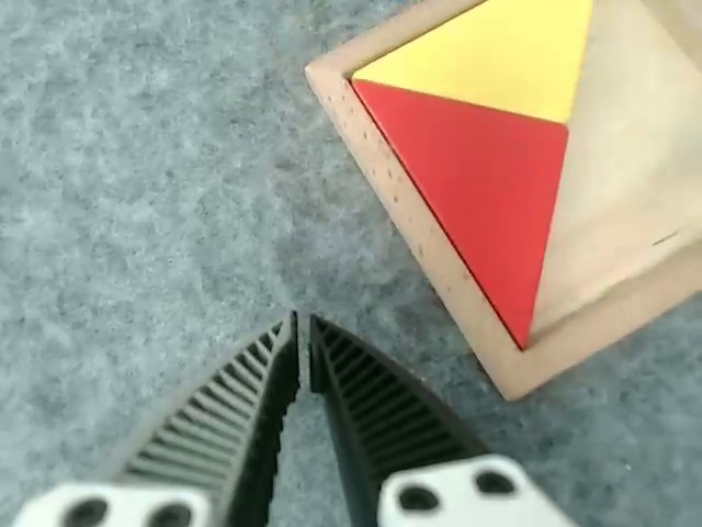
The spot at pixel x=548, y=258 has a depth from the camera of 13 centimetres.
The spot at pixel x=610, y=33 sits 14 centimetres from the camera.
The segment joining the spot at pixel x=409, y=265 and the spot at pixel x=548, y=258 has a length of 4 centimetres.
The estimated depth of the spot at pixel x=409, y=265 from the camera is 14 centimetres.
